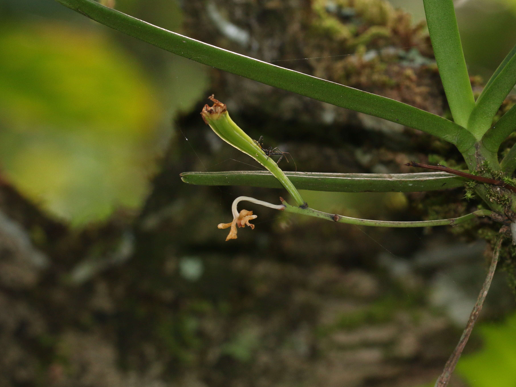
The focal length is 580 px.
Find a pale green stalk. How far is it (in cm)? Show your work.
Location: (357, 220)
Edges: (231, 206), (488, 215)
Size in pixels = √((488 - 231)² + (215 - 206)²) = 257 px
Real size ≈ 6.5 cm
Distance = focal length · real size / size in pixels = 580 · 6.5 / 257 = 14.7 cm
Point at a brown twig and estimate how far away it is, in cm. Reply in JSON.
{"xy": [463, 338], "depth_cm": 14.9}
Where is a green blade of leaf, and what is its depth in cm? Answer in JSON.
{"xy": [267, 71], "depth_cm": 13.7}
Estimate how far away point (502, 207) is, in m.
0.15
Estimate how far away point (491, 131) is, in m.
0.15
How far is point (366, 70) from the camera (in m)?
0.21
